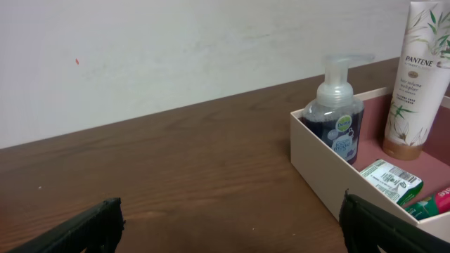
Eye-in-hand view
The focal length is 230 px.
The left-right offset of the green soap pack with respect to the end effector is 202 millimetres right.
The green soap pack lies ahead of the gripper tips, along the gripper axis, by 134 millimetres.
